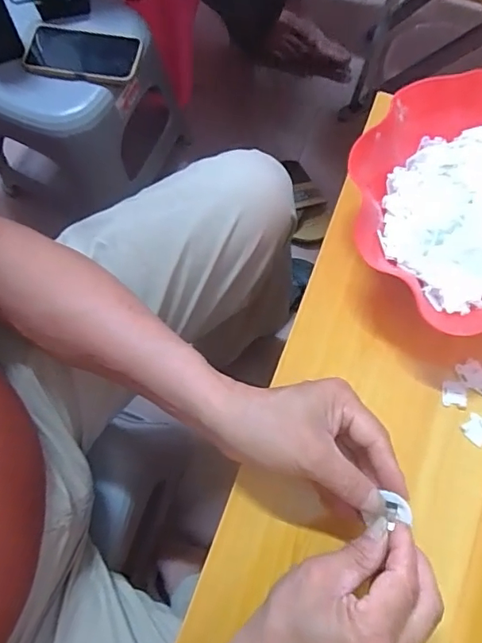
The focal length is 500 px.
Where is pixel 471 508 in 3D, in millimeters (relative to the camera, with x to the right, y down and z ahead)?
(181, 146, 397)

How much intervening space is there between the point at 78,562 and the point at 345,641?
1.000 feet

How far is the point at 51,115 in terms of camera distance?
71.8 centimetres

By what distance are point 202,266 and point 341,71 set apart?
818 mm

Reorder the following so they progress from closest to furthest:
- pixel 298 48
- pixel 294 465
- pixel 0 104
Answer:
pixel 294 465 < pixel 0 104 < pixel 298 48

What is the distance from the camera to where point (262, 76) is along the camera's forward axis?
3.631 ft

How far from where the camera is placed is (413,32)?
1.041 metres

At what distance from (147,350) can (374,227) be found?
20.5cm

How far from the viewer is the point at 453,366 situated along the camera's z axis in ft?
1.372

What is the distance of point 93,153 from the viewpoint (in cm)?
78.9

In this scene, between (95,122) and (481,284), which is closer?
(481,284)

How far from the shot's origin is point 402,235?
41.4cm

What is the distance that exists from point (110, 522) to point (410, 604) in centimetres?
40.0

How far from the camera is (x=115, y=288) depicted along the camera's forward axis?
0.386m

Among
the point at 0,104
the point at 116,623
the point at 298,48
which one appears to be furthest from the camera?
the point at 298,48

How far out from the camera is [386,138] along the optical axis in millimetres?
421

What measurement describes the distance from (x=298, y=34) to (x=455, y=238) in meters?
0.813

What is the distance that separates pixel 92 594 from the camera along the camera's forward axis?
1.529ft

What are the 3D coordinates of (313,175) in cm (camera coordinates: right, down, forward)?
(14.1, -28.5, 96.3)

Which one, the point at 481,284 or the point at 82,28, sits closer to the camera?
the point at 481,284

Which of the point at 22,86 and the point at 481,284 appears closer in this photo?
the point at 481,284

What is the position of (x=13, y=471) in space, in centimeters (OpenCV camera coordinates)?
(-17.0, 11.2, 37.2)

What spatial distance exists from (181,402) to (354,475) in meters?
0.128
